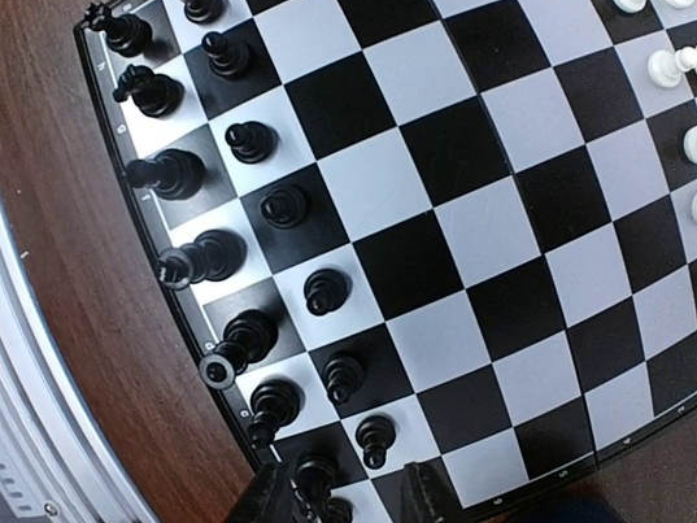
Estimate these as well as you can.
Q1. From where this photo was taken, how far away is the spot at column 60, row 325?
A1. Around 18.9 cm.

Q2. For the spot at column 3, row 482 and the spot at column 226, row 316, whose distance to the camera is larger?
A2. The spot at column 3, row 482.

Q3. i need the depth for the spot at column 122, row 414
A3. Around 19.3 cm.

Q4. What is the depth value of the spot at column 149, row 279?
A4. Around 18.1 cm.

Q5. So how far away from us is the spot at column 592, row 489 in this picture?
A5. Around 18.1 cm.

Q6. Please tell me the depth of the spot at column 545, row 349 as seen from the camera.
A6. Around 15.7 cm.

